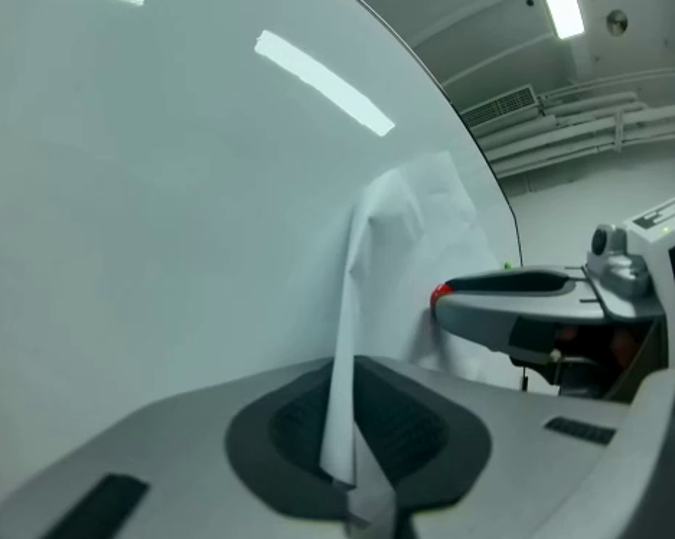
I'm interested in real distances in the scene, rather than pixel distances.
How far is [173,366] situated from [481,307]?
14.6cm

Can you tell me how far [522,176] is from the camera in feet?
5.346

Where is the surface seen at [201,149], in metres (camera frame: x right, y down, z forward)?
(-0.057, -0.049, 0.075)

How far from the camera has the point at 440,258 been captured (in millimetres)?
187

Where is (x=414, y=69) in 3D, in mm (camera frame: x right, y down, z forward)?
(117, -307, 246)

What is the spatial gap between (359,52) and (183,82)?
18.7cm

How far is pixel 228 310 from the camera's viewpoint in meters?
0.081

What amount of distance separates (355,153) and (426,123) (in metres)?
0.168

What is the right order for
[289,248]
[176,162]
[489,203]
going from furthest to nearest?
[489,203] > [289,248] > [176,162]

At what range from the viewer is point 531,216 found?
152.4 cm

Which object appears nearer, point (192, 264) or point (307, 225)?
point (192, 264)

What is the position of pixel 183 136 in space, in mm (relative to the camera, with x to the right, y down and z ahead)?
(-64, -53, 70)

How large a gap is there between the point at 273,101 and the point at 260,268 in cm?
9.1

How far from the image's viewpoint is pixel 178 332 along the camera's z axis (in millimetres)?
67

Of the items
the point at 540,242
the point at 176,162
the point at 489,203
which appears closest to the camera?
the point at 176,162

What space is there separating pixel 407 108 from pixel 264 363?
265mm

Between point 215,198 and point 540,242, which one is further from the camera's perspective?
point 540,242

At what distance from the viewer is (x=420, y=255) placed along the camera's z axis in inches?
6.63

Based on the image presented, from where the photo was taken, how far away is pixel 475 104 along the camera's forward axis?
1.373 metres

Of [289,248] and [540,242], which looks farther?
[540,242]

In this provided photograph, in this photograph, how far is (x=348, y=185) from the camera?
0.128 m

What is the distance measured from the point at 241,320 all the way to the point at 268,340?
0.016m

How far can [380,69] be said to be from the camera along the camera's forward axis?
0.176 metres
